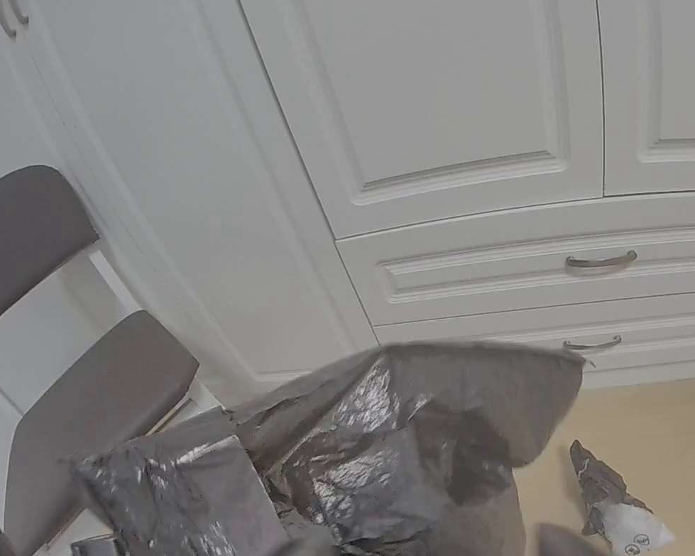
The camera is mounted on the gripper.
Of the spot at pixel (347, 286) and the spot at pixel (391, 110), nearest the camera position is the spot at pixel (391, 110).
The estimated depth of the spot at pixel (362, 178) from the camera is 20 inches.
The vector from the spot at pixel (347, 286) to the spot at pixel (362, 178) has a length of 8 inches.
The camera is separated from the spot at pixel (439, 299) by 24 inches.
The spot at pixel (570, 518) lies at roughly 18 inches from the camera.
